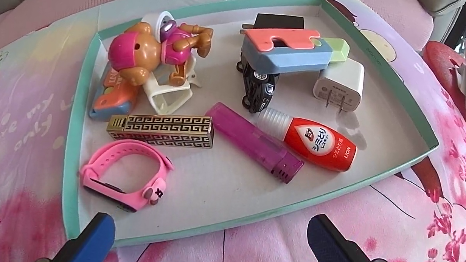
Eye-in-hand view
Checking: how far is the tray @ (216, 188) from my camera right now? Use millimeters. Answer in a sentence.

Along the camera's viewing axis, the tray @ (216, 188) is 157 millimeters out.

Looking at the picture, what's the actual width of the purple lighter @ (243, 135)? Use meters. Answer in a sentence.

For the purple lighter @ (243, 135), the width is 0.019 meters.

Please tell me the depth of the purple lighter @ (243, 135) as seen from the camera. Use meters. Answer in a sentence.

From the viewpoint of this photo, the purple lighter @ (243, 135) is 0.164 meters away.

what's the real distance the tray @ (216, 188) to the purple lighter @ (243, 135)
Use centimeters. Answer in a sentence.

The vector from the tray @ (216, 188) to the purple lighter @ (243, 135) has a length of 4.2 centimeters.

